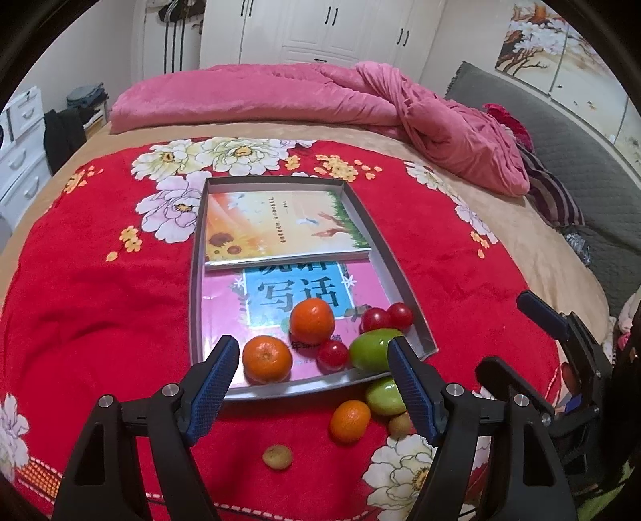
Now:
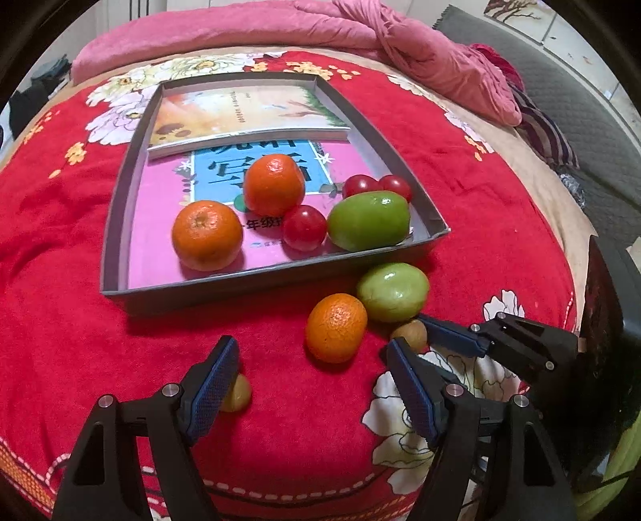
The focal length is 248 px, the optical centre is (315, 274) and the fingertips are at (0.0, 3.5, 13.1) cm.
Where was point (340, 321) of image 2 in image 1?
[353, 417]
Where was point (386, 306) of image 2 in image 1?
[384, 407]
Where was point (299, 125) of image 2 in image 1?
[329, 248]
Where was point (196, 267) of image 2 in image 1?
[261, 382]
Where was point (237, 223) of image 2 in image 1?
[289, 354]
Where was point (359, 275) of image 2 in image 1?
[368, 384]
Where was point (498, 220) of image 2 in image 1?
[487, 322]
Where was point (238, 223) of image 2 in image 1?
[289, 354]
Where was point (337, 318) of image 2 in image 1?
[351, 416]
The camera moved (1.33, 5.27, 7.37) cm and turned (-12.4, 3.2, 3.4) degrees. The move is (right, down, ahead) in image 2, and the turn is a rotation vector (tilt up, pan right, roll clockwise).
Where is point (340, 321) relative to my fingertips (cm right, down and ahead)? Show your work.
In image 1: (353, 417)
Lens distortion: too large to triangulate
Estimated depth ~ 12.6 cm
Right of the camera = (x - centre x) * depth / focal length = (340 - 315) * 12.6 / 248 = 1.3 cm
Down from the camera = (y - centre y) * depth / focal length = (321 - 274) * 12.6 / 248 = 2.4 cm
Offset = (right, down, depth) - fingertips = (1.3, 2.4, 12.6) - (0.0, 3.5, 13.1) = (1.3, -1.1, -0.5) cm
Between the fingers? maybe
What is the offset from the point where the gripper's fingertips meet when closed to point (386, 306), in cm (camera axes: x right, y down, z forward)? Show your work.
In image 1: (384, 407)
Lens distortion: too large to triangulate
Estimated depth ~ 14.3 cm
Right of the camera = (x - centre x) * depth / focal length = (386 - 315) * 14.3 / 248 = 4.1 cm
Down from the camera = (y - centre y) * depth / focal length = (306 - 274) * 14.3 / 248 = 1.8 cm
Offset = (right, down, depth) - fingertips = (4.1, 1.8, 14.3) - (0.0, 3.5, 13.1) = (4.1, -1.7, 1.2) cm
Between the fingers? no
